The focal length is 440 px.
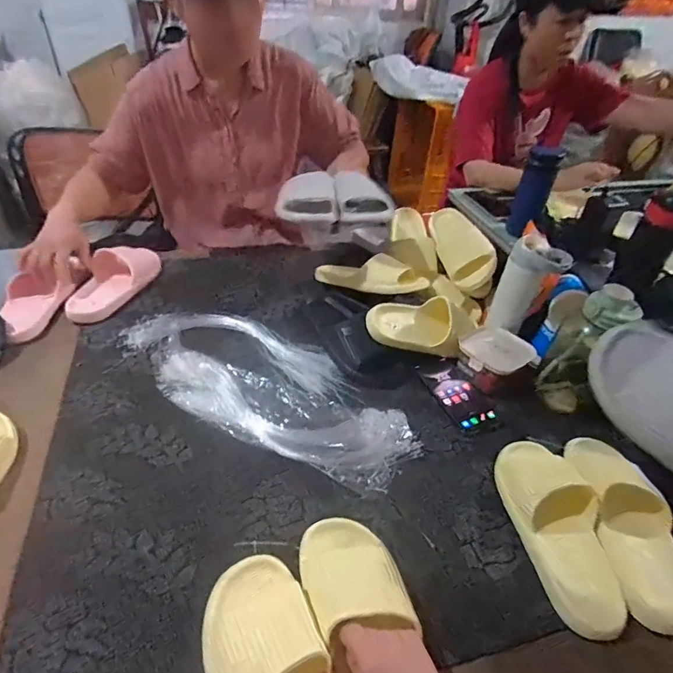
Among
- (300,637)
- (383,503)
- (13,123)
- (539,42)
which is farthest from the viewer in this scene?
(13,123)

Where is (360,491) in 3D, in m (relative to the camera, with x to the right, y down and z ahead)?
(0.032, 0.208, 0.582)

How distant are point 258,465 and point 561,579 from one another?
394 mm

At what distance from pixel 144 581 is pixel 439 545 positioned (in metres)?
0.350

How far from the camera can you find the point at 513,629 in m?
0.481

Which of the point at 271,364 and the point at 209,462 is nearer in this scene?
the point at 209,462

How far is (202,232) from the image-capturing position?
113.5 centimetres

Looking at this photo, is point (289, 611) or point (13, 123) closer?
point (289, 611)

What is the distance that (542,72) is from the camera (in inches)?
50.55

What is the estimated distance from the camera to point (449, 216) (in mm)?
984

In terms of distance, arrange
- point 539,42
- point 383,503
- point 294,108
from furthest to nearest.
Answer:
1. point 539,42
2. point 294,108
3. point 383,503

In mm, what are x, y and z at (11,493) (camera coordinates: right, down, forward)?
(-420, 204, 560)

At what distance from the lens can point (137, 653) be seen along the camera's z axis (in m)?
0.435

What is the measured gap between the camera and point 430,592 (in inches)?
19.86

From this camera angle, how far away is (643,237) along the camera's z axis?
71.0 cm

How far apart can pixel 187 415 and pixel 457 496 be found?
408mm

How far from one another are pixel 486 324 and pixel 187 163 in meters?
0.777

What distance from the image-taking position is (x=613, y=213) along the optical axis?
857 mm

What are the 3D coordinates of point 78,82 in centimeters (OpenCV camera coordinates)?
(-125.2, -122.7, 216.0)

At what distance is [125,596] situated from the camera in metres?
0.474

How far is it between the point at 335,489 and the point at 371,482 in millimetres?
50

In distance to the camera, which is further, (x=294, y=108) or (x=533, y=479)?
(x=294, y=108)

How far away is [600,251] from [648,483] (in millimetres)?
516
